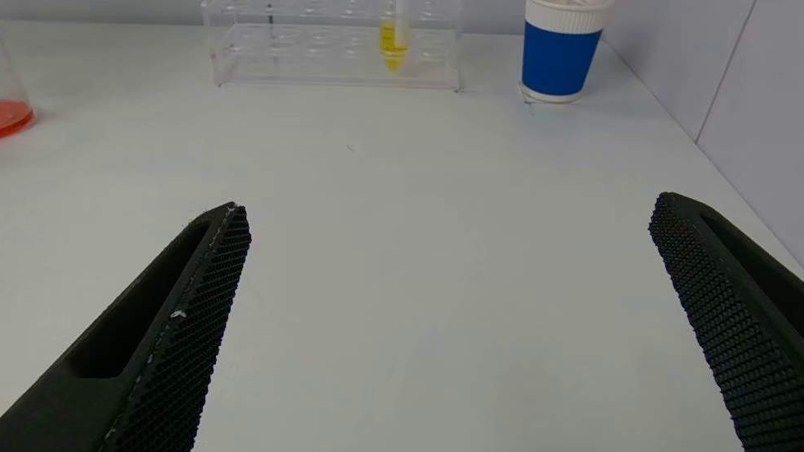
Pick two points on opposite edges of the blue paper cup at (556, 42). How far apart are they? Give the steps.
Real size ≈ 6.4 cm
Opposite edges: (524, 41), (597, 44)
Size in the image = √((597 − 524)² + (44 − 41)²) = 73 px
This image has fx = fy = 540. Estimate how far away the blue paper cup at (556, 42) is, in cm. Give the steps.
Depth = focal length × real size ÷ size in the image = 540 × 6.4 ÷ 73 = 47.3 cm
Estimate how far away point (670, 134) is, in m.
0.469
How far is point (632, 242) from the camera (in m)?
0.346
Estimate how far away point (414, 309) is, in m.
0.293
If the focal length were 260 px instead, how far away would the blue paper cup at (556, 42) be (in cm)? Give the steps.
Depth = focal length × real size ÷ size in the image = 260 × 6.4 ÷ 73 = 22.8 cm
